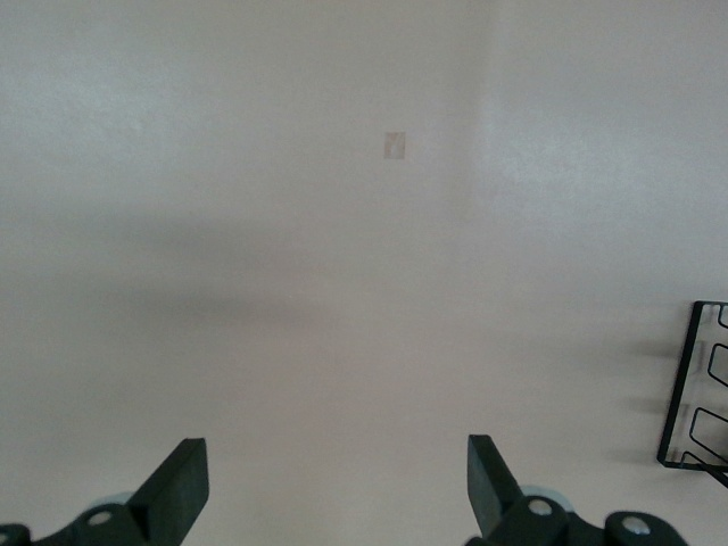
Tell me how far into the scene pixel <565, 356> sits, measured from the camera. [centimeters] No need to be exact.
56 cm

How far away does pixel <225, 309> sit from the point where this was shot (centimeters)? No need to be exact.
54 cm

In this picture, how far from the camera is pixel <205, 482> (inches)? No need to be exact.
6 in

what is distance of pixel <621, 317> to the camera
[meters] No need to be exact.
0.55 m

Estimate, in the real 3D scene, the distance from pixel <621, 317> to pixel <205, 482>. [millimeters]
546 mm

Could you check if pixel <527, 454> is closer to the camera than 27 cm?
no

